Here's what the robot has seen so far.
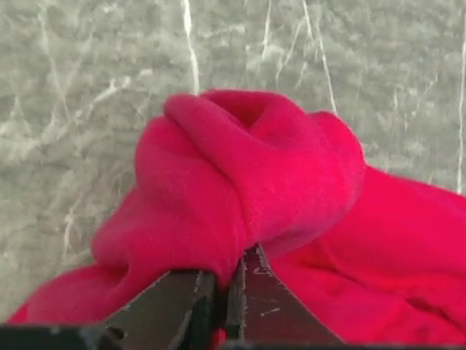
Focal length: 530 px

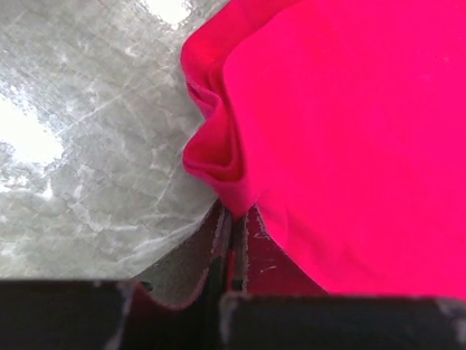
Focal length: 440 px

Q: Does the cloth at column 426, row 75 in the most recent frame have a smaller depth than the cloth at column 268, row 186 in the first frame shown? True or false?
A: false
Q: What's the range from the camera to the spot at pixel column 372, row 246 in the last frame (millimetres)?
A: roughly 224 millimetres
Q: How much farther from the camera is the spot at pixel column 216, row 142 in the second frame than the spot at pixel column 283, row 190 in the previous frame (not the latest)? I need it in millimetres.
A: 54 millimetres
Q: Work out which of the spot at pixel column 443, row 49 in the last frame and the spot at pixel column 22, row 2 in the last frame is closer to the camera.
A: the spot at pixel column 22, row 2 in the last frame
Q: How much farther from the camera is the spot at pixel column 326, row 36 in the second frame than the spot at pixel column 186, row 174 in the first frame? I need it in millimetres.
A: 55 millimetres
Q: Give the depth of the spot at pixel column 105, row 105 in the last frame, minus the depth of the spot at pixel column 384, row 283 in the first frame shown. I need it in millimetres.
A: -161 millimetres
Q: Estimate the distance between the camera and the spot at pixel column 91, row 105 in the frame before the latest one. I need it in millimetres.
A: roughly 307 millimetres
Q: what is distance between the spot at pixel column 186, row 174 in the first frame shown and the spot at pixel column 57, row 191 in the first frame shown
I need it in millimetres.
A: roughly 168 millimetres
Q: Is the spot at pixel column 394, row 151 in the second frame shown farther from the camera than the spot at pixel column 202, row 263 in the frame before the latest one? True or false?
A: true
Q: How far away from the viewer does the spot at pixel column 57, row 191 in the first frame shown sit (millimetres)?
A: roughly 287 millimetres
